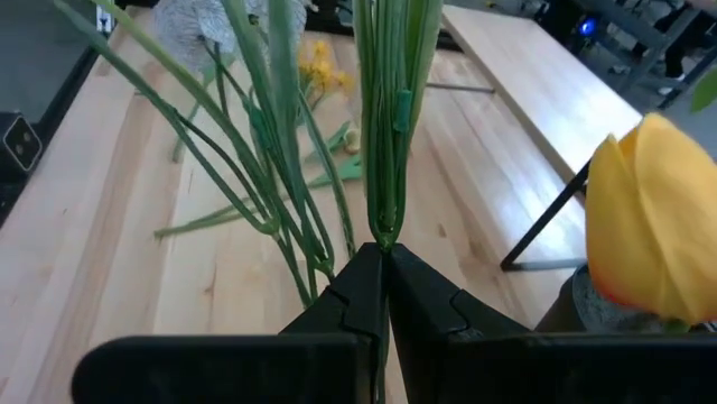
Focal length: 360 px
Q: Give the 3D distance separating point (308, 181) and the green stem @ (385, 124).
A: Roughly 36.7 cm.
Q: Could you check if the green stem @ (385, 124) is closer to the camera than 20 cm?
A: Yep.
Q: Give the depth of point (132, 118) relative to the camera.
A: Close to 46.5 cm.
Q: How far away does point (68, 266) sit from the point where this was shot?
A: 33.4 cm or so.
